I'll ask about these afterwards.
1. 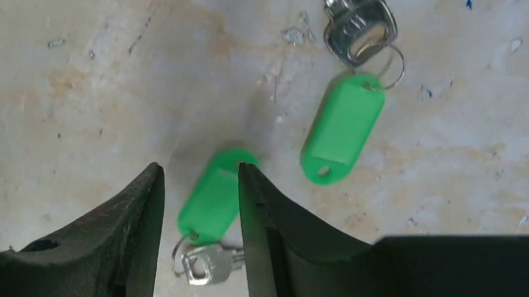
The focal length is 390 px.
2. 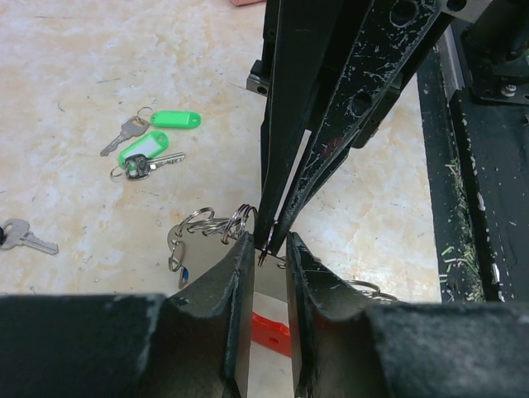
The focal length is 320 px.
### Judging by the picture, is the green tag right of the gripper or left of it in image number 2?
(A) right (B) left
B

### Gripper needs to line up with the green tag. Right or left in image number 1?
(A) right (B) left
A

